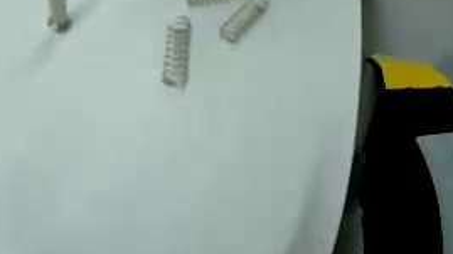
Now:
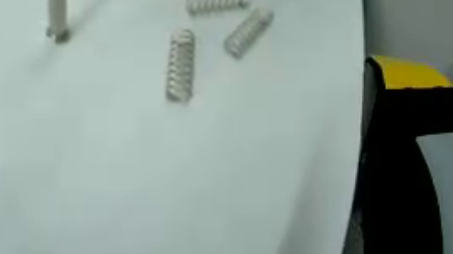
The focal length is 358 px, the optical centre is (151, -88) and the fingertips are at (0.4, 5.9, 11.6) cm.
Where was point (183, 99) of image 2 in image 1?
[179, 84]
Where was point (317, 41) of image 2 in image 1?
[314, 29]
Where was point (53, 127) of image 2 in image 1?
[52, 114]
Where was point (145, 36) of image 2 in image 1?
[142, 24]
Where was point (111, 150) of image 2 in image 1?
[109, 136]
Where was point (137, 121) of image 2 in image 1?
[134, 113]
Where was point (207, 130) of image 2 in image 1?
[205, 118]
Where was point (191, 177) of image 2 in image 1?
[187, 162]
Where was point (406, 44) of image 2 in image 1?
[404, 32]
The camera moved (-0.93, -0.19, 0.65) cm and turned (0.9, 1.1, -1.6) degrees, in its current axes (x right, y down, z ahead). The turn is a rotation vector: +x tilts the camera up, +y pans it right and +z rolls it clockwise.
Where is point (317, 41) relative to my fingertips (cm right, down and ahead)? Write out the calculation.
Match in image 1: (314, 29)
Lens distortion: too large to triangulate
Depth by eye ≈ 25.5 cm
Right of the camera ≈ 13.5 cm
Down from the camera ≈ 10.5 cm
From the fingertips = (right, down, depth) − fingertips = (13.5, 10.5, 25.5) − (0.4, 5.9, 11.6) = (13.1, 4.6, 13.9) cm
Would the fingertips close on that exact spot? no
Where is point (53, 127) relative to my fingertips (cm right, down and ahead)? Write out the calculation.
Match in image 1: (52, 114)
Lens distortion: noticeable, but triangulation still works here
With the camera's turn undone = (52, 114) rotated by (-0.9, -1.1, 1.6) degrees = (38, 120)
Parallax in x = 38 − 53 = -15 px
Pixels from centre = 38 − 151 = -113 px
Depth = (focal length × move right − pixels from centre × move ahead) ÷ parallax = (358 × (-0.93) − (-113) × 0.65) ÷ (-15) = (-332.94 − (-73.45)) ÷ (-15) = -259.49 ÷ (-15) = 17.3 cm
Right of the camera ≈ -5.7 cm
Down from the camera ≈ 12.4 cm
From the fingertips = (right, down, depth) − fingertips = (-5.7, 12.4, 17.3) − (0.4, 5.9, 11.6) = (-6.1, 6.5, 5.7) cm
Would the fingertips close on that exact spot? no
